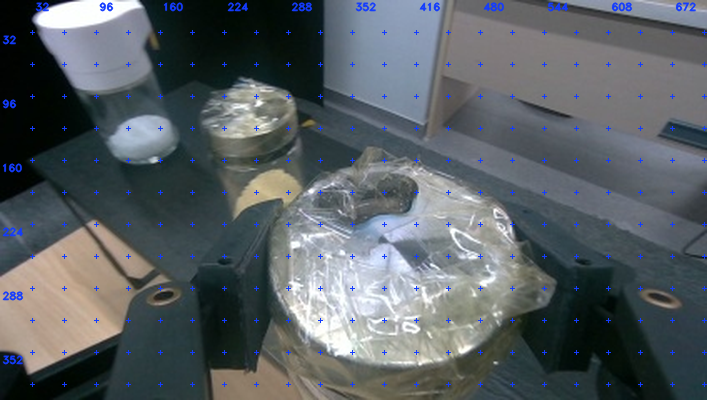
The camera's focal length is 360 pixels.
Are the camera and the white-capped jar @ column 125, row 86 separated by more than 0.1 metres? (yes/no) Yes
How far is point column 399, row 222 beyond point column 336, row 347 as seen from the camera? 0.02 metres
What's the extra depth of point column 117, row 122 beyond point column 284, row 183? 0.08 metres
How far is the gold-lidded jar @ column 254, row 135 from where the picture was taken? 0.19 metres
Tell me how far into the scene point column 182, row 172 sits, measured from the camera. 0.37 metres
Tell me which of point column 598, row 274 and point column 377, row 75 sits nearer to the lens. Point column 598, row 274
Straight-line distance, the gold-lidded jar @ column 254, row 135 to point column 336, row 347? 0.15 metres
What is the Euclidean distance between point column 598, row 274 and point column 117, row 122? 0.34 metres
